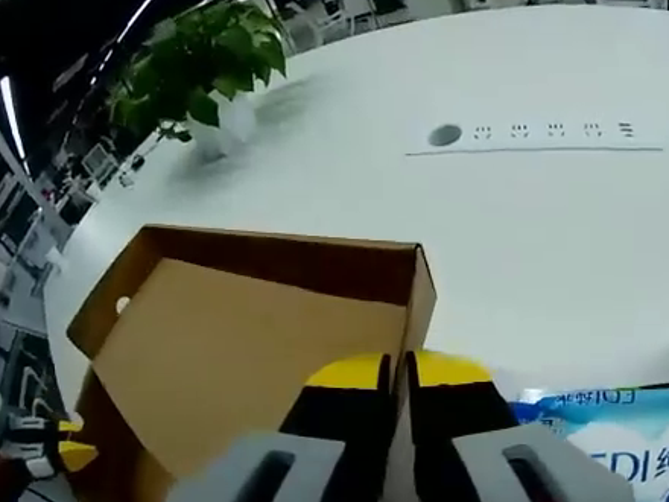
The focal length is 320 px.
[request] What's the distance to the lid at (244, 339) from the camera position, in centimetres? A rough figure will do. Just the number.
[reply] 19
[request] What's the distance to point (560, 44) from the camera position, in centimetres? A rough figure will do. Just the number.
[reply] 35
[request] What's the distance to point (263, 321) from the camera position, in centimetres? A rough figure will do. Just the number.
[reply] 19
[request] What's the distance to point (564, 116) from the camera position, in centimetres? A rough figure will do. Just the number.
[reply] 26
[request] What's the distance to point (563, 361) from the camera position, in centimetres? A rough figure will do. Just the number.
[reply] 16
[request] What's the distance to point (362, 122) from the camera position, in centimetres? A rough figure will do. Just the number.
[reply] 43
